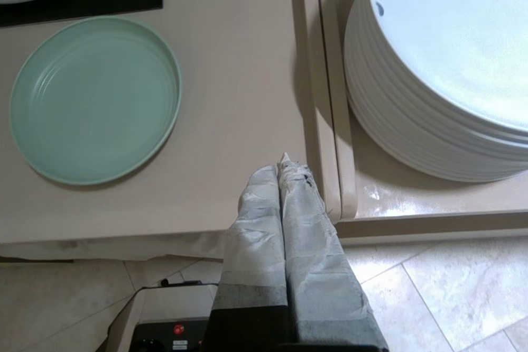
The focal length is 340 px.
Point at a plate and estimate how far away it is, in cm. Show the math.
Location: (96, 98)
Endpoints: (20, 151), (171, 51)
Size in the image = √((171 - 20)² + (151 - 51)²) = 181 px
Actual size ≈ 18.5 cm
Depth = focal length × actual size / size in the image = 340 × 18.5 / 181 = 34.8 cm
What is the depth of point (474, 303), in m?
1.11
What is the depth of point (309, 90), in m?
0.34
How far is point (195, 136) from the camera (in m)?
0.34
